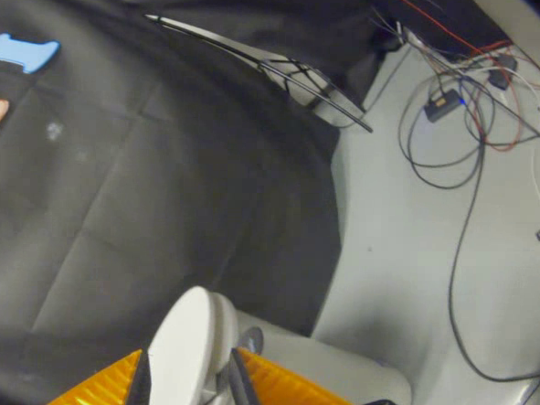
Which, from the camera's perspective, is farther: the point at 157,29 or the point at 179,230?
the point at 157,29

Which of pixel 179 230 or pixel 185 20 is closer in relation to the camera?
pixel 179 230

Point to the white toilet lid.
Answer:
(184,361)

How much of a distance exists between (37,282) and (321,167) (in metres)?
0.769

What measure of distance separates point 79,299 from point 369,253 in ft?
1.924

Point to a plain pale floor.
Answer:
(403,251)

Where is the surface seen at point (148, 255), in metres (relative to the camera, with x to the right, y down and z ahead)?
(-0.240, 0.122, 0.544)

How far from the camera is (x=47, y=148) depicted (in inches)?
20.28

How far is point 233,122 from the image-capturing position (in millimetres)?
690

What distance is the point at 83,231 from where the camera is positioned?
508mm

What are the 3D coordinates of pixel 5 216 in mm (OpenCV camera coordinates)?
(-567, 25, 450)

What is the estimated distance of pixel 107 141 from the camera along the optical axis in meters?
0.563

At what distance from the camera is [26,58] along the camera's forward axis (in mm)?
519

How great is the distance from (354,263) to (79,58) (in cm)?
87.2

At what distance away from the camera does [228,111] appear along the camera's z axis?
695 mm

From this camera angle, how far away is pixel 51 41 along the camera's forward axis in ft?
1.819

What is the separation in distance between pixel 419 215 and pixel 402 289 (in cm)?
13.8

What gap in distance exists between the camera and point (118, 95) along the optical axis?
58.8 cm
